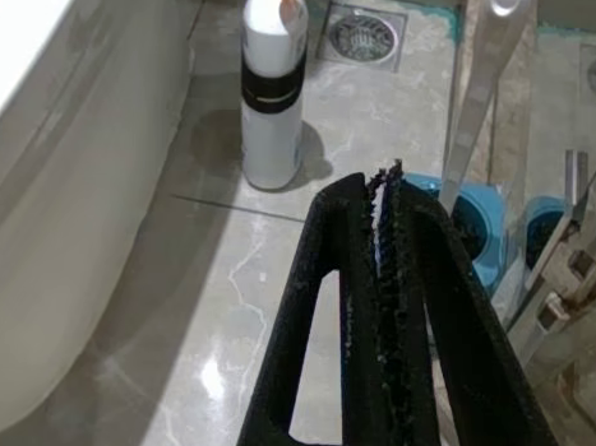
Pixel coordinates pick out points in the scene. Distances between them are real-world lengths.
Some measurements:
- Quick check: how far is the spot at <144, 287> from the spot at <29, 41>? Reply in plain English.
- distance from the spot at <144, 287> to the spot at <29, 41> is roughly 41 centimeters
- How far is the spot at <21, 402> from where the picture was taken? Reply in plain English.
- In this image, the depth of the spot at <21, 402> is roughly 73 centimeters.
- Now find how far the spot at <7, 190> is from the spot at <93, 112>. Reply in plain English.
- Measured point to point, the spot at <93, 112> and the spot at <7, 190> are 18 centimeters apart.
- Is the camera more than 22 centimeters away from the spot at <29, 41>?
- yes
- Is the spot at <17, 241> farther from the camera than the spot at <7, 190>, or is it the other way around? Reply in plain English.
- From the camera's viewpoint, the farther of the spot at <17, 241> and the spot at <7, 190> is the spot at <17, 241>.
